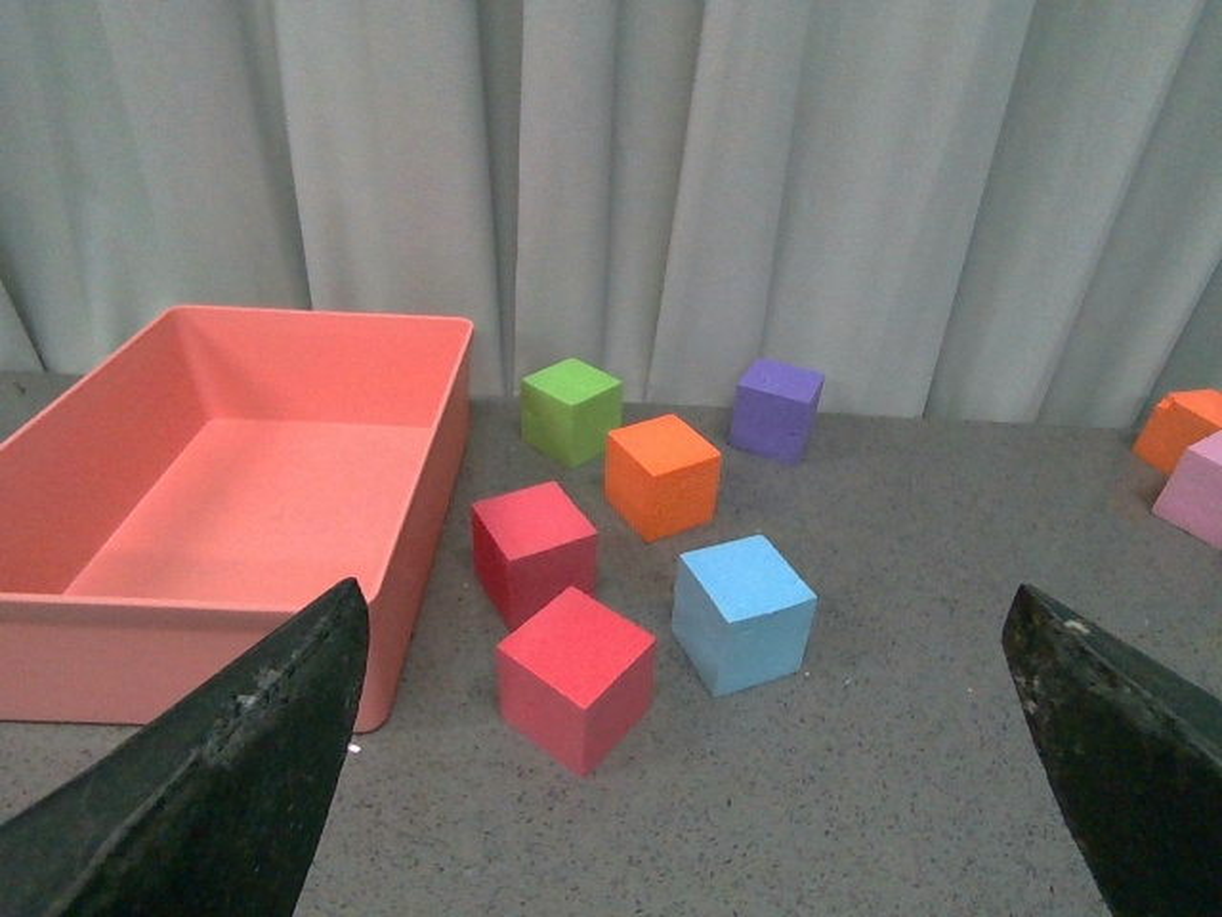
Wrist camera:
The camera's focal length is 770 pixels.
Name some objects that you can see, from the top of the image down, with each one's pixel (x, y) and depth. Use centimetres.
1. gray curtain: [948, 209]; 61.6 cm
2. purple cube: [776, 402]; 62.4 cm
3. green cube: [569, 407]; 59.0 cm
4. orange cube: [1179, 421]; 65.3 cm
5. coral plastic bin: [224, 469]; 59.2 cm
6. orange cube: [661, 476]; 51.9 cm
7. pink cube: [1190, 501]; 59.2 cm
8. pink cube: [531, 545]; 44.7 cm
9. light blue cube: [741, 614]; 40.7 cm
10. pink cube: [575, 679]; 36.7 cm

